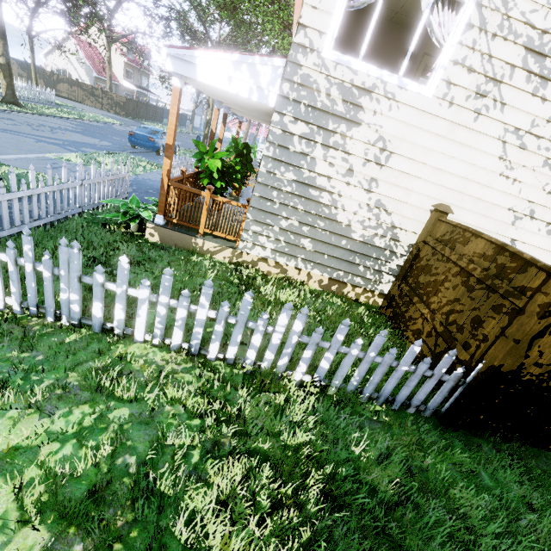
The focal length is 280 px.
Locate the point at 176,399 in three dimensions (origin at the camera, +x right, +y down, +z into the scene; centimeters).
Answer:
(-101, 127, 283)

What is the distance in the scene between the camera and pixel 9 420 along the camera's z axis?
229 cm

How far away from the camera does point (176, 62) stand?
4668 millimetres

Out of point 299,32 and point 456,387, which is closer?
point 456,387

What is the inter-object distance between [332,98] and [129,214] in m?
4.57

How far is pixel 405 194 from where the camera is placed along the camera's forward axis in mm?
5418

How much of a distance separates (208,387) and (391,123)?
5201mm

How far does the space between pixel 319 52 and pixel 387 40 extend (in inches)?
168

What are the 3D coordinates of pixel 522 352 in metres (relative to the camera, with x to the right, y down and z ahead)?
(2.79, 0.87, 3.12)

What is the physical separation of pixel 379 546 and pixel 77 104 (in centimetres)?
4151

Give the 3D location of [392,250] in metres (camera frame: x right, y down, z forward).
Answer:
(2.50, -0.54, 5.91)

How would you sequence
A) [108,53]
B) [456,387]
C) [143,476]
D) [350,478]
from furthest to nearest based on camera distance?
[108,53] → [456,387] → [350,478] → [143,476]

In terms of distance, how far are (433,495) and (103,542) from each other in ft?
9.80

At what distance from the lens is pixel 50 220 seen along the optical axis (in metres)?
5.27

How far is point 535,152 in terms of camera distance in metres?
5.04

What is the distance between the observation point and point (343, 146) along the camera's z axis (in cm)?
509

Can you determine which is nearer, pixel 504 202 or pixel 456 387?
pixel 456 387

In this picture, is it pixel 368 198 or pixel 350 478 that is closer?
pixel 350 478

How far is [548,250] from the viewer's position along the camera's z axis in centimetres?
579

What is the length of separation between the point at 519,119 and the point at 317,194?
3676 millimetres

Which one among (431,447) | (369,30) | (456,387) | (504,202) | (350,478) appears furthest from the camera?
(504,202)

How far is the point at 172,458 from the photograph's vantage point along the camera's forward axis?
239 centimetres

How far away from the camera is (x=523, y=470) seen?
3.44 metres
